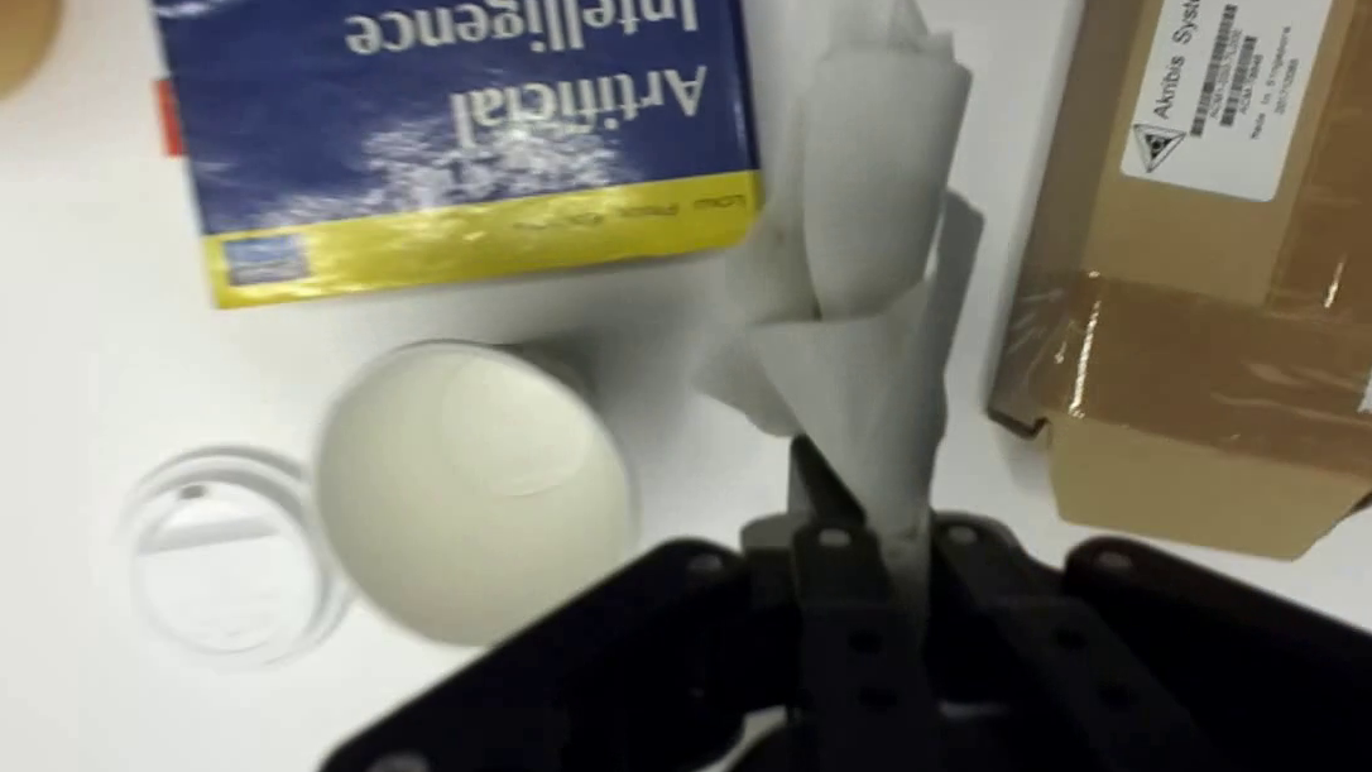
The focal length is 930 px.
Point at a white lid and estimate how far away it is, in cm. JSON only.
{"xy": [235, 581], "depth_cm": 35.0}
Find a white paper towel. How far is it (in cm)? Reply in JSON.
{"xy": [824, 364], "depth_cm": 14.4}
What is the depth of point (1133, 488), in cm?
33.8
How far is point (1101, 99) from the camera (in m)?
0.321
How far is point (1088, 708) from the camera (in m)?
0.087
